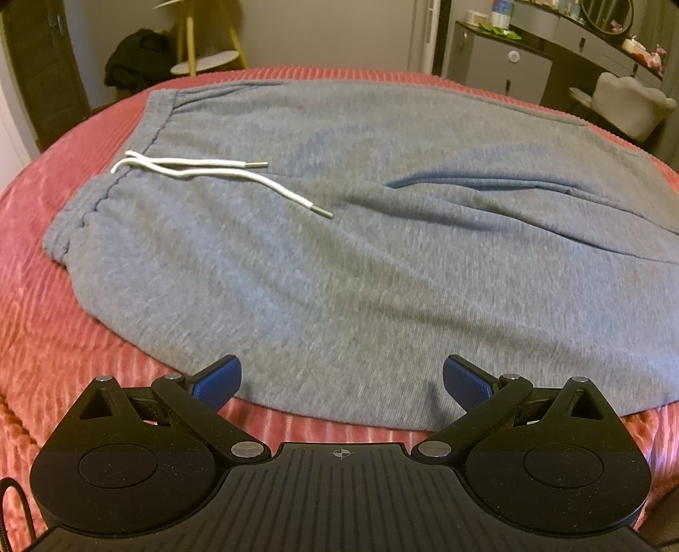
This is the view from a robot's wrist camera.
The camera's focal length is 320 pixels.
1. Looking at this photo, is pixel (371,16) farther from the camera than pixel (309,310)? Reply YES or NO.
YES.
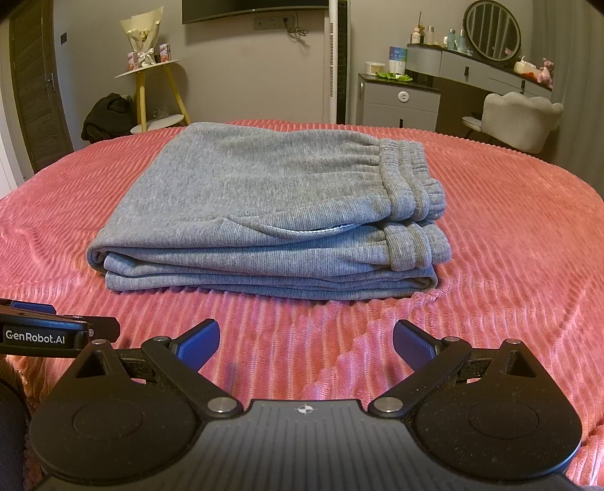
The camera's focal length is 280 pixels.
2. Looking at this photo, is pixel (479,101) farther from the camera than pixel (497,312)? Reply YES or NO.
YES.
